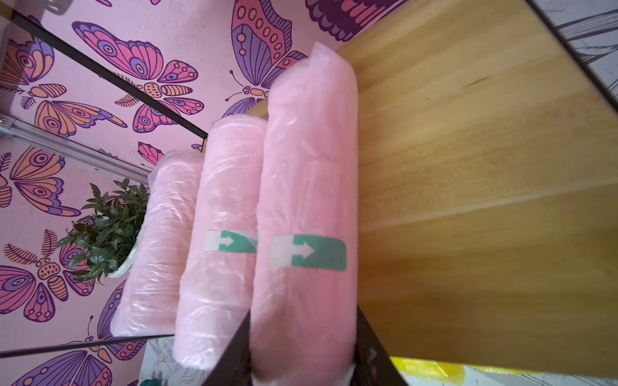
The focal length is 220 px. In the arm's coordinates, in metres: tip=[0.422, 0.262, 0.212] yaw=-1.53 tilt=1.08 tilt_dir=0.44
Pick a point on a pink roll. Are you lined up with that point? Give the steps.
Pink roll: at (307, 200)
Spot straight below the gripper: (332, 313)
Gap right in the picture: about 0.020 m (measured in the arm's xy plane; from this camera angle, the point appears left of the landing spot)
Gap up in the picture: about 0.035 m
Picture right, in the arm's axes = (cos(yaw), sin(yaw)) = (cos(-1.53), sin(-1.53)) = (0.041, -0.999)
Picture up, in the arm's axes = (-sin(yaw), cos(yaw)) = (0.999, 0.041)
Move = gap right * picture right + gap up * picture up = 0.020 * (0.041, -0.999) + 0.035 * (0.999, 0.041) = (0.036, -0.019) m
Goal = tip + move = (0.422, 0.262) + (0.036, -0.019) = (0.458, 0.243) m
Length of the move = sqrt(0.036^2 + (-0.019)^2) = 0.041 m
Lined up (within 0.02 m)? 0.041 >= 0.02, so no
